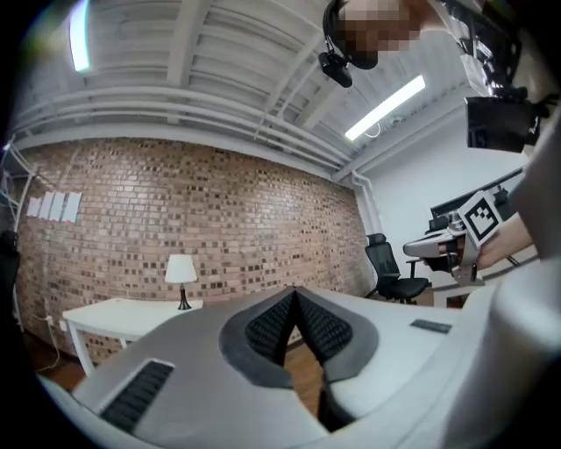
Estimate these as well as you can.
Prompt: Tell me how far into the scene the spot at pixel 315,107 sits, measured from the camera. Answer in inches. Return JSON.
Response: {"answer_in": 49.8}

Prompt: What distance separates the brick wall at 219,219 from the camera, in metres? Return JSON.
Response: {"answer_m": 1.153}

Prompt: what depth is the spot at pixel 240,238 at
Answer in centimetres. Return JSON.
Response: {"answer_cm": 121.3}

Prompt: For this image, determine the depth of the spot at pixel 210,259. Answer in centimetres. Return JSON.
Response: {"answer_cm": 101.6}

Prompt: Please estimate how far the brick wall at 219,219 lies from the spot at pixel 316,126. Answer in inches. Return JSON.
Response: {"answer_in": 76.1}

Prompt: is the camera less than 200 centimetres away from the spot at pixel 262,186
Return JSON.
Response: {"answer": true}

